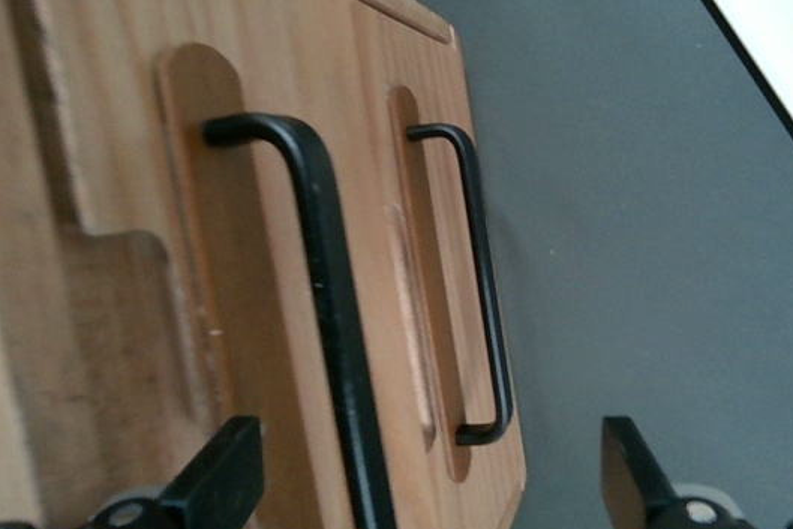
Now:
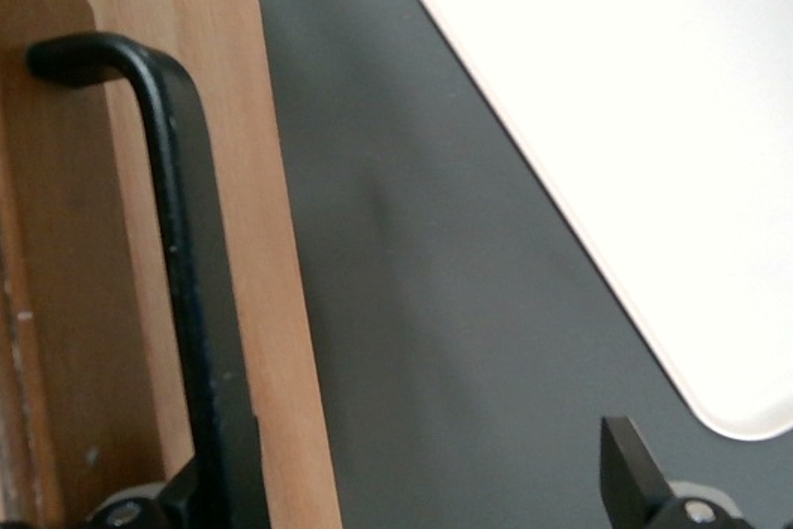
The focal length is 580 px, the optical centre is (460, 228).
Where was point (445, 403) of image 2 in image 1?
[672, 350]
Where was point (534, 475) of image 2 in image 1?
[761, 422]
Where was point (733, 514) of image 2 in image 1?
on the gripper
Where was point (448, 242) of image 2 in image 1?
[685, 192]
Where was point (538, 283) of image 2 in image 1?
[781, 236]
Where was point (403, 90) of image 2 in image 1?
[644, 37]
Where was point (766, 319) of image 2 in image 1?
out of view
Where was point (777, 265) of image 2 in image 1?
out of view
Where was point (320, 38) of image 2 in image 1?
out of view
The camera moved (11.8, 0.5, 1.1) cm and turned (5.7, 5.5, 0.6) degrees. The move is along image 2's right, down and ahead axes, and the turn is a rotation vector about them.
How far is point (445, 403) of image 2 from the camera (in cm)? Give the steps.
Same point in image 1: (672, 350)
Lens distortion: small
Corrected for the turn = (672, 350) rotated by (-5.7, -5.5, -0.6) degrees = (617, 405)
Shift in x = 617 - 445 = 172 px
Pixels from centre = 617 - 460 = 157 px
Depth = (focal length × move right - pixels from centre × move ahead) / shift = (580 × 11.8 - 157 × 1.1) / 172 = (6844 - 172.7) / 172 = 6671.3 / 172 = 38.8 cm
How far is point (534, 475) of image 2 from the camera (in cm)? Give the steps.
Same point in image 1: (761, 422)
Lens distortion: small
Corrected for the turn = (761, 422) rotated by (-5.7, -5.5, -0.6) degrees = (706, 475)
Shift in x = 706 - 534 = 172 px
Pixels from centre = 706 - 460 = 246 px
Depth = (focal length × move right - pixels from centre × move ahead) / shift = (580 × 11.8 - 246 × 1.1) / 172 = (6844 - 270.6) / 172 = 6573.4 / 172 = 38.2 cm
